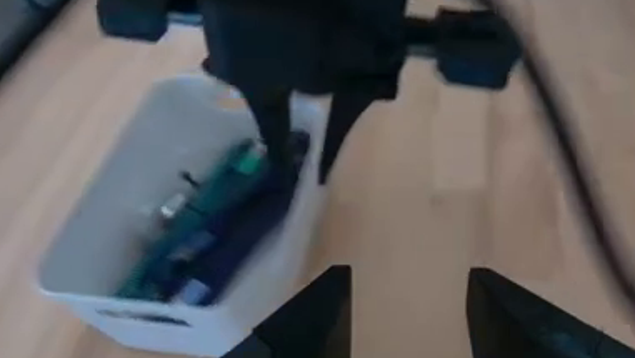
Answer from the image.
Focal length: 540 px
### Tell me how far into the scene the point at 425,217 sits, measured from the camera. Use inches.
The point at 425,217 sits about 15.8 inches away.

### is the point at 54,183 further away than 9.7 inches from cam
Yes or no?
yes

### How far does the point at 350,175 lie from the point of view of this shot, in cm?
44.6 centimeters.

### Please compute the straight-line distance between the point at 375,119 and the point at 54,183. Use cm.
It comes to 29.4 centimeters.

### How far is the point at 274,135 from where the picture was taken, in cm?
Estimated at 28.7 centimeters.

